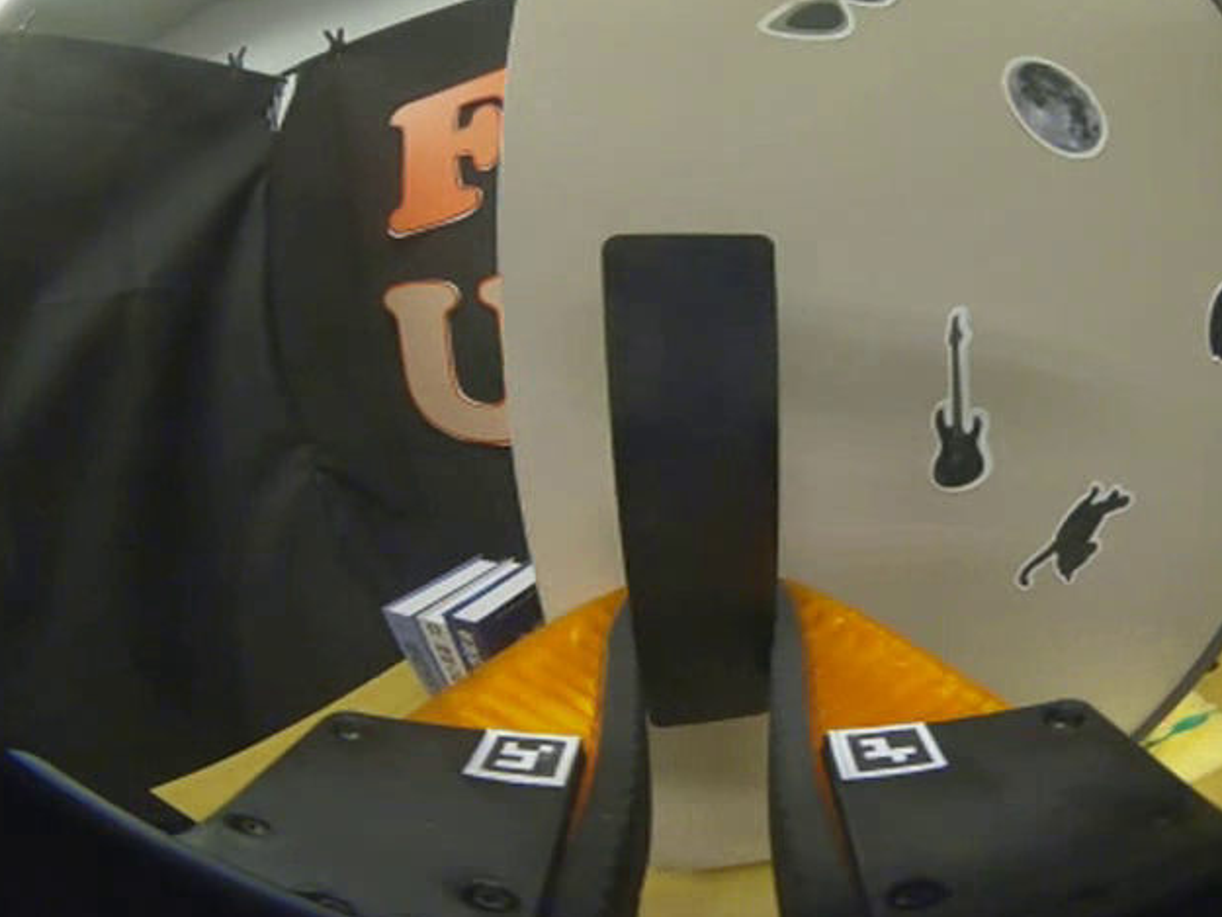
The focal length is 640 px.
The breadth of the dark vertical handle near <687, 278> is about 31 mm.
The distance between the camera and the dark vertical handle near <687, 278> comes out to 115 mm.
